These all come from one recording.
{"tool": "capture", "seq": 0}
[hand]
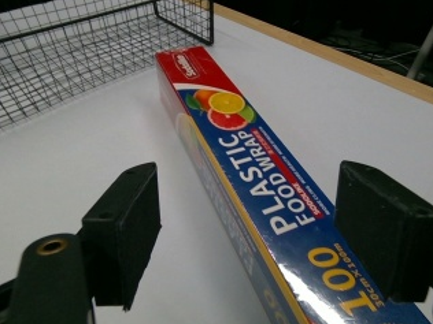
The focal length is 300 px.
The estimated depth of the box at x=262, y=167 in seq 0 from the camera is 19 centimetres.
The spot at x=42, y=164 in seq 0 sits 27 centimetres from the camera.
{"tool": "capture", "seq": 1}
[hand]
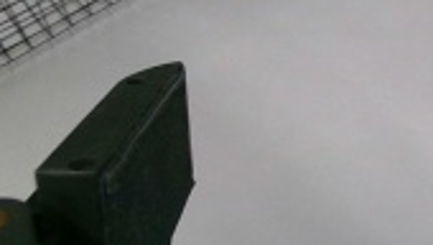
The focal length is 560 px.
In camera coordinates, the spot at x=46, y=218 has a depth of 7 centimetres.
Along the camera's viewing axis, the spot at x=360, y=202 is 26 centimetres out.
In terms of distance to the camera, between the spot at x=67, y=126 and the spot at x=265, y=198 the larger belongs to the spot at x=67, y=126.
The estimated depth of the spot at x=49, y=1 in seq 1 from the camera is 37 centimetres.
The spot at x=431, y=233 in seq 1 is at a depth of 24 centimetres.
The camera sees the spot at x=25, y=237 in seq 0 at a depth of 22 centimetres.
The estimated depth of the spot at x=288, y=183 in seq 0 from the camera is 18 centimetres.
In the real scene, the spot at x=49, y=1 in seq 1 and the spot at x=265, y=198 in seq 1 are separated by 20 centimetres, point to point.
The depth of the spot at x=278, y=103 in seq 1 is 30 centimetres.
